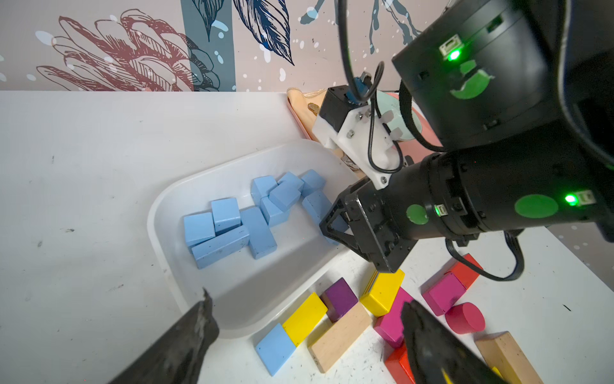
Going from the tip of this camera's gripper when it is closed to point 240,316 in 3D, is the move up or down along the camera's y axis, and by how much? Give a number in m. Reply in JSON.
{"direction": "down", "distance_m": 0.077}

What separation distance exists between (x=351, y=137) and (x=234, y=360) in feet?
0.741

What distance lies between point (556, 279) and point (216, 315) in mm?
563

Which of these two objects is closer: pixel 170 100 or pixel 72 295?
pixel 72 295

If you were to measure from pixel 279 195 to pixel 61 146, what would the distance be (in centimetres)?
30.5

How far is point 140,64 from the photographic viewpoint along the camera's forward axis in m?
0.391

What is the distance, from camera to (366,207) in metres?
0.171

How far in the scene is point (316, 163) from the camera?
34.7 centimetres

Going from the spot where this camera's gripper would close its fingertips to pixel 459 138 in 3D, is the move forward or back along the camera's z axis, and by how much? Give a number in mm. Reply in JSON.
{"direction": "forward", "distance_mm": 19}

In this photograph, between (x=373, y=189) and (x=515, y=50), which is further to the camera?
(x=373, y=189)

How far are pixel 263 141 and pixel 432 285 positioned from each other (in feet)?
1.137

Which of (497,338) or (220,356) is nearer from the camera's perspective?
(220,356)

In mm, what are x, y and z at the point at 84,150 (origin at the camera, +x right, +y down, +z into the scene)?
(-305, -48, 297)

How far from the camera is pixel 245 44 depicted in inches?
17.57

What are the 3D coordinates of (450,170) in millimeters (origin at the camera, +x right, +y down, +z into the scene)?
(91, -10, 135)

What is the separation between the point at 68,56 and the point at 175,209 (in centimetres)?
33.6

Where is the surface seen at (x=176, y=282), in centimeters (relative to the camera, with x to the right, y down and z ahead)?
(-10.6, 7.3, 17.8)

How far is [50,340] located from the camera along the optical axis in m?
0.185

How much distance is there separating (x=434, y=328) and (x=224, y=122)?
415 millimetres

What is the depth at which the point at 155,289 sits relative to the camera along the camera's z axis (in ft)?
0.739

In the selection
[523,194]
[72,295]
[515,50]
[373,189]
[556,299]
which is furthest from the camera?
[556,299]

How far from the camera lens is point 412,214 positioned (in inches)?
6.33

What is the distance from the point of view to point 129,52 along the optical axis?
0.373 meters

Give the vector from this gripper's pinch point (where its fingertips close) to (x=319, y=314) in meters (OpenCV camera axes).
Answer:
(0.016, 0.081, 0.143)

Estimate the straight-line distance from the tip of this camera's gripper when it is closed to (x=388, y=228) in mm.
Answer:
108

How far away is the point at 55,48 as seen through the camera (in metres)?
0.332

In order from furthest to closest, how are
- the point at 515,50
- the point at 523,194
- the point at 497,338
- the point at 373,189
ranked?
the point at 497,338 → the point at 373,189 → the point at 523,194 → the point at 515,50
